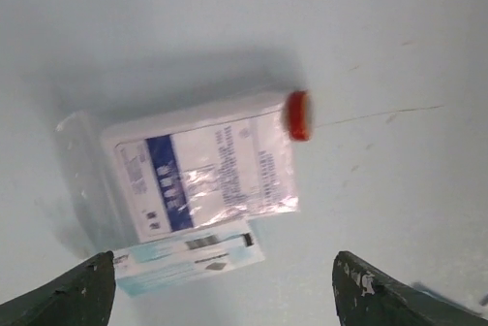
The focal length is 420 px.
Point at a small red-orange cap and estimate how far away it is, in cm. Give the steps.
Pixel: (297, 114)
Edge pixels: (298, 90), (298, 140)
Size in pixels = 140 - 90 = 50 px
Physical size ~ 2.5 cm
Depth = focal length * physical size / size in pixels = 420 * 2.5 / 50 = 21.0 cm
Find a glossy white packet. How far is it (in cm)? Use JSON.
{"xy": [205, 170], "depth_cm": 21.7}
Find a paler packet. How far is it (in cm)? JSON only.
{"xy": [186, 257], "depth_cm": 26.2}
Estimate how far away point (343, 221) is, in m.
0.269
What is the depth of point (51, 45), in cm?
20.6
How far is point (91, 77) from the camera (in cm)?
21.5
